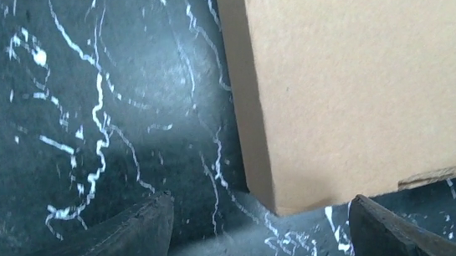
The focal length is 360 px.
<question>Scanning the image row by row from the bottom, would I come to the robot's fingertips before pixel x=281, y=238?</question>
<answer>no</answer>
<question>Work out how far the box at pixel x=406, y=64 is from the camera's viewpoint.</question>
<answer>0.164 m</answer>
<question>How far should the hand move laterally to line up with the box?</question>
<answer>right: 0.067 m</answer>
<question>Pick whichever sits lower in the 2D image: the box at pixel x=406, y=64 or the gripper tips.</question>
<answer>the gripper tips</answer>
